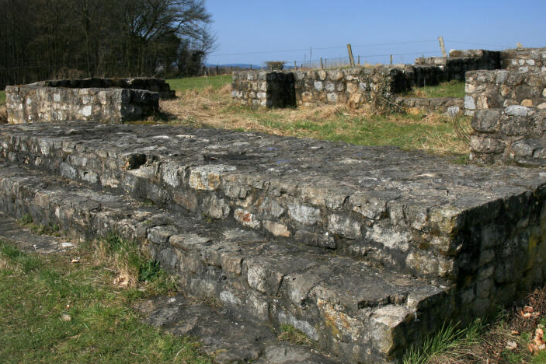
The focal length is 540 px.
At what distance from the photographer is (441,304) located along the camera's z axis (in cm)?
317

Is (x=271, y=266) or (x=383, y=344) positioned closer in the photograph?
(x=383, y=344)

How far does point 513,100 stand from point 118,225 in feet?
12.1

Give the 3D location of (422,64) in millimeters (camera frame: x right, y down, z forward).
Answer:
(4030, -3182, 14605)

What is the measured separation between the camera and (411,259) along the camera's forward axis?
3350 millimetres

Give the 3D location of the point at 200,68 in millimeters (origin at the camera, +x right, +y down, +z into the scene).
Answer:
(-4329, -6822, 32504)

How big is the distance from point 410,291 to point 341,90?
9.48m

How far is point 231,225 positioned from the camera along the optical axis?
14.5 feet

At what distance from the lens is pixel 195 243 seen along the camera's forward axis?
4129mm

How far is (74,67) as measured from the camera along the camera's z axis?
1225 inches

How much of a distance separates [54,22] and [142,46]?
4.93 meters

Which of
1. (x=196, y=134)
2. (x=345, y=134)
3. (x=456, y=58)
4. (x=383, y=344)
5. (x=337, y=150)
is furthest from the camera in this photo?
(x=456, y=58)

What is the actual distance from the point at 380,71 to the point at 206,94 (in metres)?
5.53

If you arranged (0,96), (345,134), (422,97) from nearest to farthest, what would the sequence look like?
(345,134) → (422,97) → (0,96)

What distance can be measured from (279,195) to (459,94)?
9.10 m

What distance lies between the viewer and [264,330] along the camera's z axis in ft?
11.8

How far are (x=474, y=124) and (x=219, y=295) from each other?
2.73m

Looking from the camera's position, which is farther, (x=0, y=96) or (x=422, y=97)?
(x=0, y=96)

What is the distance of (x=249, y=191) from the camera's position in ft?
14.0

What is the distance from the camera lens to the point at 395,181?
4016mm

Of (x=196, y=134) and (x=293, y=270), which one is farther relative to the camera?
(x=196, y=134)

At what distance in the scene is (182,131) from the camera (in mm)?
7421

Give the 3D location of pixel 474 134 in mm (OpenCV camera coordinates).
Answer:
(1829, -435, 4921)
